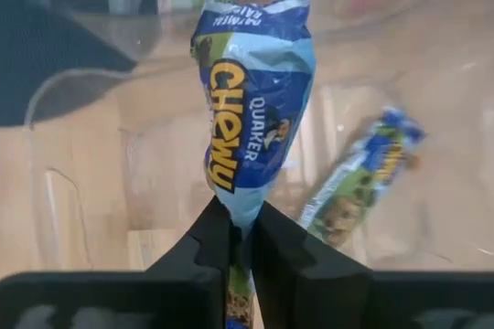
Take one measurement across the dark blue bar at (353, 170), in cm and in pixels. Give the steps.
Physical span ≈ 3.9 cm
Opposite edges: (339, 158), (381, 193)
Span in the image = √((381 − 339)² + (193 − 158)²) = 55 px
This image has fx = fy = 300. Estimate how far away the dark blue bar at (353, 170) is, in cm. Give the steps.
Distance = focal length × physical span ÷ span in the image = 300 × 3.9 ÷ 55 = 21.3 cm
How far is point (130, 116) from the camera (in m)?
0.254
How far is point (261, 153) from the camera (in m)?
0.071
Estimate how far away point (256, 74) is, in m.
0.065
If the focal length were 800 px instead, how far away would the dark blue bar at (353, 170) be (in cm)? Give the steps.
Distance = focal length × physical span ÷ span in the image = 800 × 3.9 ÷ 55 = 56.7 cm
